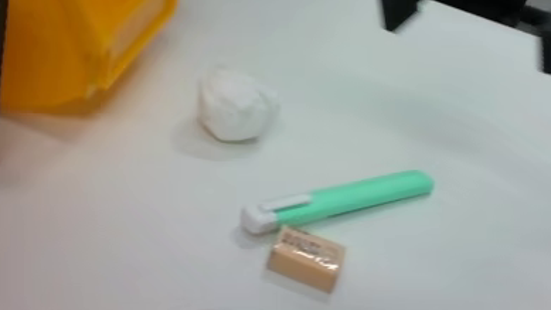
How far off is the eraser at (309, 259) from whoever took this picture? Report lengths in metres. 0.386
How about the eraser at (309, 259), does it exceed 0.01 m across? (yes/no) Yes
